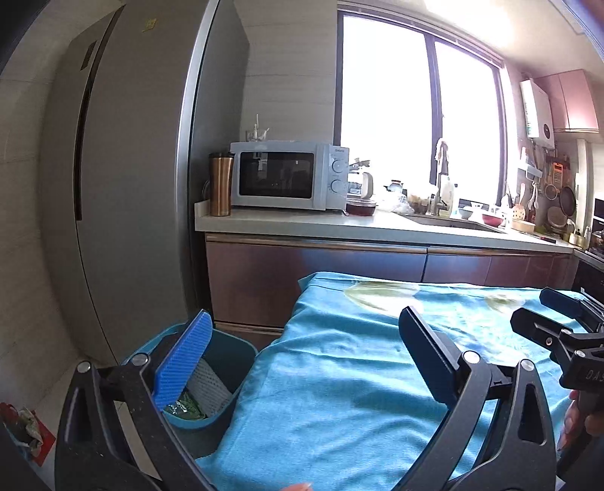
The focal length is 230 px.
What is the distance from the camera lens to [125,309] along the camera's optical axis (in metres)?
0.645

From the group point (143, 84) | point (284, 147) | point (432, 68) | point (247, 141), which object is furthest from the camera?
point (432, 68)

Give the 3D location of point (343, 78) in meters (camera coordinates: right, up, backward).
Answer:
(0.235, 1.001, -1.135)

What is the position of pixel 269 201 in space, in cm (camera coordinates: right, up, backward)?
(-13.0, 15.7, -84.4)

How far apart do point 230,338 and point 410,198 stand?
3.658 feet

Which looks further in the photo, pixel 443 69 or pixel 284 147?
pixel 443 69

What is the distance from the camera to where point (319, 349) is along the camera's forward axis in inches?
11.01

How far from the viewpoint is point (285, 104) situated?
106.6 cm

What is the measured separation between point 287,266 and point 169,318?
1.437ft

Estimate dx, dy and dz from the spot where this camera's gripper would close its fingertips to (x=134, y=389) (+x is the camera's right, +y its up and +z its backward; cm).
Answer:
(-5.3, -1.1, 8.3)

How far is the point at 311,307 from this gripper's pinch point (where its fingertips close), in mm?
240

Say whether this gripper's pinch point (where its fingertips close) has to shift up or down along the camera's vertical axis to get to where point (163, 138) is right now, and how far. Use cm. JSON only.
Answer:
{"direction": "up", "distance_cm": 32.4}

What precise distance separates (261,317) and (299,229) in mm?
330

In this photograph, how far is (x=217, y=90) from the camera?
694 millimetres

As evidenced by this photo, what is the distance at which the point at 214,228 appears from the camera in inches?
26.16

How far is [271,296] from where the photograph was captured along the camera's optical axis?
2.391ft

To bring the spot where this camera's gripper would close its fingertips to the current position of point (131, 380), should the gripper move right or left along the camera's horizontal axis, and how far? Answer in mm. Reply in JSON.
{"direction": "left", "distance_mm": 57}

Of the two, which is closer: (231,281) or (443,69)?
(231,281)

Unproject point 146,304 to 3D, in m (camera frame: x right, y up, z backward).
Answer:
(-0.534, -0.203, -0.637)

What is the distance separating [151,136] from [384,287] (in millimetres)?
714

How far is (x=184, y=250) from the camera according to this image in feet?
2.040

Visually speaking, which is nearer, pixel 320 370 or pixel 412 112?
pixel 320 370

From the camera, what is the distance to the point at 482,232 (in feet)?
2.543

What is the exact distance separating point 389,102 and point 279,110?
0.682 m

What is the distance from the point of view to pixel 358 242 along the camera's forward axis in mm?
692

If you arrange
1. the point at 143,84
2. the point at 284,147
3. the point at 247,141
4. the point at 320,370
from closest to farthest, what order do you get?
the point at 320,370 → the point at 143,84 → the point at 284,147 → the point at 247,141

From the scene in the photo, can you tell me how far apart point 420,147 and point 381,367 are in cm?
140.8
